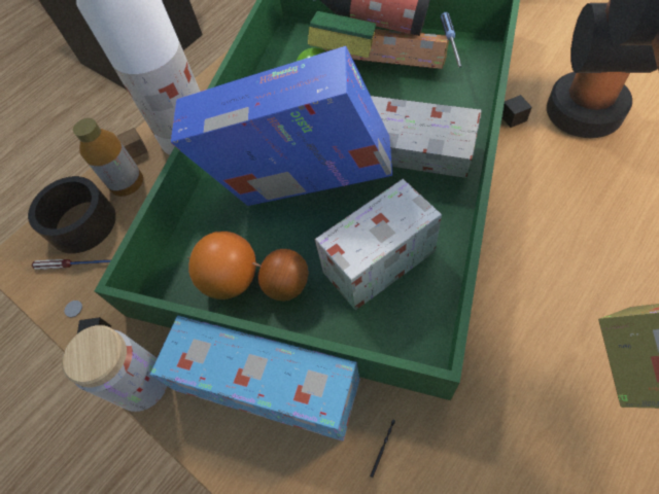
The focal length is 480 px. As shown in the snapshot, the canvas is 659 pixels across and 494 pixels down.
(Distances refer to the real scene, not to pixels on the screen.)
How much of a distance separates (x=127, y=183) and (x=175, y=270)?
15.8 centimetres

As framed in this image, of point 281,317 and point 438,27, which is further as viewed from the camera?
point 438,27

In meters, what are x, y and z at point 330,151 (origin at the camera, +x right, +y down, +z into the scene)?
(0.001, -0.107, 0.543)

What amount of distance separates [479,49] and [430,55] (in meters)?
0.102

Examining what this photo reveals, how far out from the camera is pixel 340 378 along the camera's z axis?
0.469 m

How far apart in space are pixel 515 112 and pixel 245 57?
0.413 meters

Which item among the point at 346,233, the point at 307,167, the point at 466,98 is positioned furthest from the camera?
the point at 466,98

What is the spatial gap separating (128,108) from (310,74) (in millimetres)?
1628

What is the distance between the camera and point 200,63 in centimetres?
196.4

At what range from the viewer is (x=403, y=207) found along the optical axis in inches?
21.19

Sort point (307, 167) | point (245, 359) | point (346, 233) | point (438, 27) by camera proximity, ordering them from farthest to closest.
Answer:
point (438, 27) > point (307, 167) > point (346, 233) > point (245, 359)

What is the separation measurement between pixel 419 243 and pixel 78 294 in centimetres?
43.7

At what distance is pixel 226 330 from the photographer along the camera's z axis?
0.506 meters

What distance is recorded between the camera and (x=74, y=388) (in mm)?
1333

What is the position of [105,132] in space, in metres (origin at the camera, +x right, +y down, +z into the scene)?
(-0.293, -0.150, 0.634)

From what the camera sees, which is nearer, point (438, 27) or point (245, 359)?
point (245, 359)

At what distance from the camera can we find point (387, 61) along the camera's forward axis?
2.454 feet

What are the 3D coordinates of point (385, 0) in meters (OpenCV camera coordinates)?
(0.081, -0.356, 0.700)

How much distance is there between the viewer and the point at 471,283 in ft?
1.631

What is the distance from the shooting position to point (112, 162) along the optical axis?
644mm

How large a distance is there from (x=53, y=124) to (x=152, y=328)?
164.4 cm

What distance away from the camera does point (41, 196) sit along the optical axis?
0.652 metres

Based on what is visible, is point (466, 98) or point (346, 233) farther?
point (466, 98)
